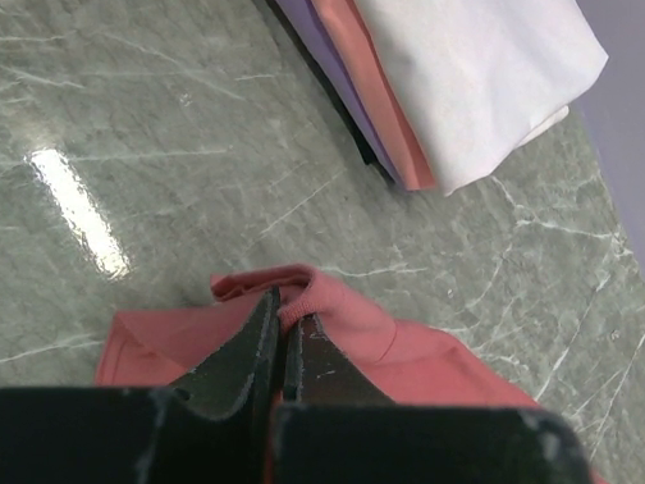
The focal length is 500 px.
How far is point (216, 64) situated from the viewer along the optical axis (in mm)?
334

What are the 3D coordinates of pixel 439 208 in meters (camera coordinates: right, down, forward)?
(0.100, -0.029, 0.430)

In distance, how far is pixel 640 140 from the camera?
0.526m

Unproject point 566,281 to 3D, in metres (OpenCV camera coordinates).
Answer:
(0.249, 0.040, 0.516)

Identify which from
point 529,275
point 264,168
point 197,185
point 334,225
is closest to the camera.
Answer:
point 197,185

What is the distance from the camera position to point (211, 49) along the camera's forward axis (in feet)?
1.094

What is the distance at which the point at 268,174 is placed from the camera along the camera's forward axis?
34.8 cm

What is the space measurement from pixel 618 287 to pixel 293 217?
16.40 inches

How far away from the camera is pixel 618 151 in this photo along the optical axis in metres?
0.548

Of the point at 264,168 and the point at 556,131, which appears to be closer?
the point at 264,168

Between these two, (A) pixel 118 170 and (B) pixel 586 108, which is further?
(B) pixel 586 108

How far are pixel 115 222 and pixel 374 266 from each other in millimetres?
191

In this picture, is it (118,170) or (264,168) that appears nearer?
(118,170)

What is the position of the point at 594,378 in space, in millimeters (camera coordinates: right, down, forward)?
(286, 144, 530)

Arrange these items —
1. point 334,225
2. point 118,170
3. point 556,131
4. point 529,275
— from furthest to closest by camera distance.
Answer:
point 556,131 > point 529,275 > point 334,225 > point 118,170

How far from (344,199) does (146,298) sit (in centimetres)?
16.2

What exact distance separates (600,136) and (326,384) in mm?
577

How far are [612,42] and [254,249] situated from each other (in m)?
0.422

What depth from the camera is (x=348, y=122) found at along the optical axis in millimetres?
387

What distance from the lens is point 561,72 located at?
371 millimetres

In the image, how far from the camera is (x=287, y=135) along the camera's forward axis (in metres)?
0.358

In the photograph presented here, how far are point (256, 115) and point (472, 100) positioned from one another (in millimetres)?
143

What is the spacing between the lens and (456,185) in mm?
317
